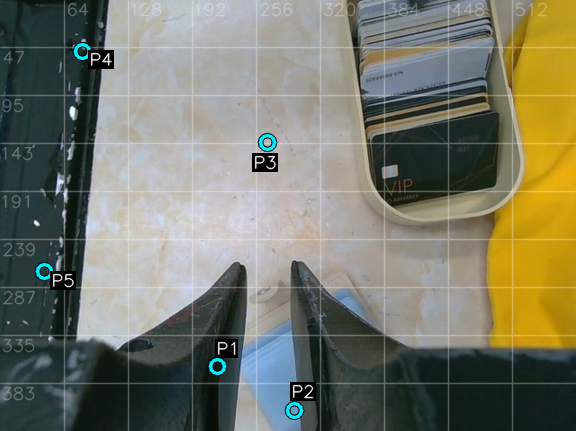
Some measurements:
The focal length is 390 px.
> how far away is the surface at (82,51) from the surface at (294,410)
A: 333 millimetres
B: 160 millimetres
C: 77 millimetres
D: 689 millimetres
A: 333 millimetres
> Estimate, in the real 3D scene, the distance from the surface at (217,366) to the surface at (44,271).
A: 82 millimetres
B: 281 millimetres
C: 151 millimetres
B: 281 millimetres
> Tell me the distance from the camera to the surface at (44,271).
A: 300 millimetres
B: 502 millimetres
A: 300 millimetres
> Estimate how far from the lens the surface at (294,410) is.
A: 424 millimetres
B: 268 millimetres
B: 268 millimetres
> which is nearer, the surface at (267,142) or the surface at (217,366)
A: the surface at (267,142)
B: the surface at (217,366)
B: the surface at (217,366)
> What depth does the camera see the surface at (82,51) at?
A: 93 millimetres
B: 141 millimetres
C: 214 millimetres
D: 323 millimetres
D: 323 millimetres
